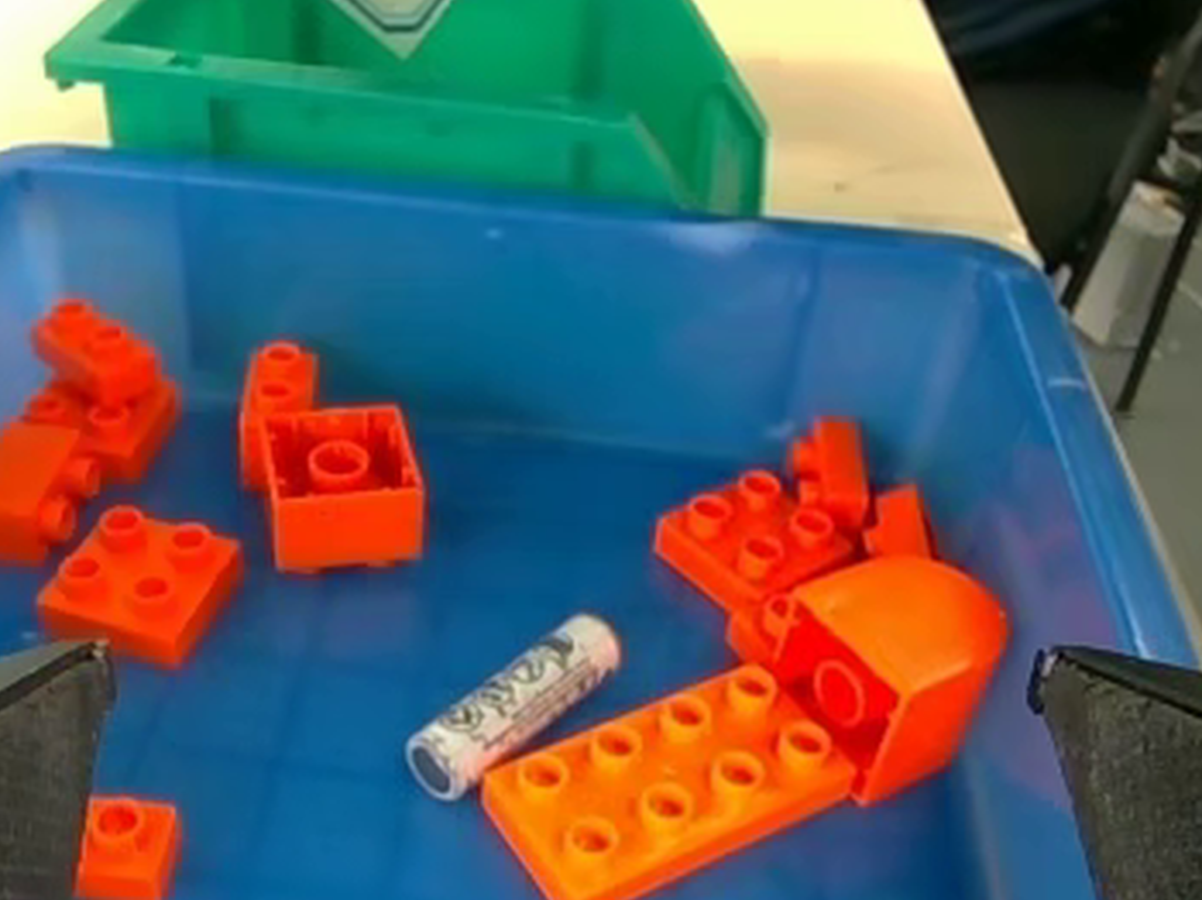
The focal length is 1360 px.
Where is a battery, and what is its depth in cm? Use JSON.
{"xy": [475, 733], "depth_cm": 23.6}
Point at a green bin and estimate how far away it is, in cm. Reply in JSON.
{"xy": [537, 66], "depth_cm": 40.2}
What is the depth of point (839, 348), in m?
0.302
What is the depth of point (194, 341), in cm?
32.1
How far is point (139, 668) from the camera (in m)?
0.262
